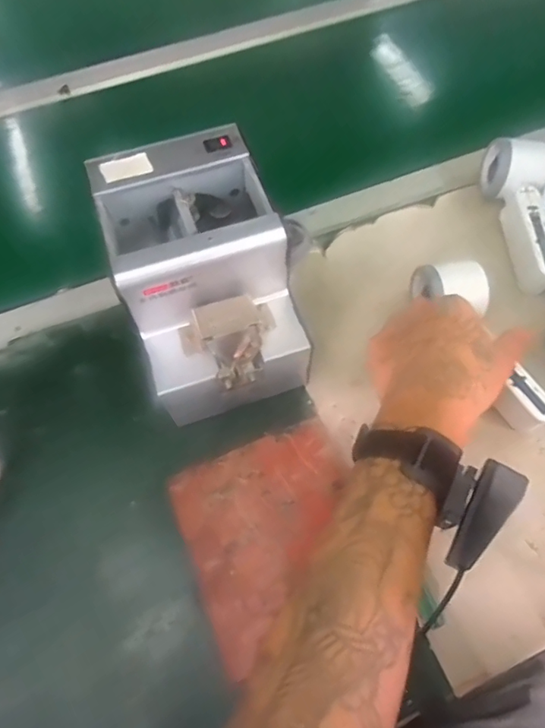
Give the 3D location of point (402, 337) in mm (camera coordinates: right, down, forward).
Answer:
(96, -19, 365)

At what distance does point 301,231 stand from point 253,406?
0.193 m

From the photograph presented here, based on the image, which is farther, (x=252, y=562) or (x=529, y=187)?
(x=529, y=187)

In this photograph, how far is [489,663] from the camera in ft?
1.150

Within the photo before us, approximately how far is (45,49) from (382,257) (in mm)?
1403

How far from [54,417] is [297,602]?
27.5 cm

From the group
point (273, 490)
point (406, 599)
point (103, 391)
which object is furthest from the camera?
point (103, 391)

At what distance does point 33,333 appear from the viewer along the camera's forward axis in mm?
469

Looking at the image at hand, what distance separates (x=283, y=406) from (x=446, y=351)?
15.4 centimetres

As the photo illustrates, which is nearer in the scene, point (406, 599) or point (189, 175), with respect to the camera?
point (406, 599)

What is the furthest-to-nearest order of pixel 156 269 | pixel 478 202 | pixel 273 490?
pixel 478 202 > pixel 273 490 > pixel 156 269

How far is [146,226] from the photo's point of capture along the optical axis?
408 mm

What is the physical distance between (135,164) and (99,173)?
0.090ft

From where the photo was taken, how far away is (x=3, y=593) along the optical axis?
37.1 centimetres

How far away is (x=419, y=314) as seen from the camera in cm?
36.8

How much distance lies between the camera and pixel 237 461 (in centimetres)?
37.9

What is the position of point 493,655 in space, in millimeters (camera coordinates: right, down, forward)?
(156, 206, 352)

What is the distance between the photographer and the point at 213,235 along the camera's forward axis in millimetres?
341

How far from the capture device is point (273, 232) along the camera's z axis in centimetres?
34.5

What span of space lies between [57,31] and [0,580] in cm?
154.7

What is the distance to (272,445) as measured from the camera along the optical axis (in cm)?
38.3

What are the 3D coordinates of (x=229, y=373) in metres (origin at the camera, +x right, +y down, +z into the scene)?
(-0.032, 0.007, 0.376)

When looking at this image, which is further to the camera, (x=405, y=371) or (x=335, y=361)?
(x=335, y=361)
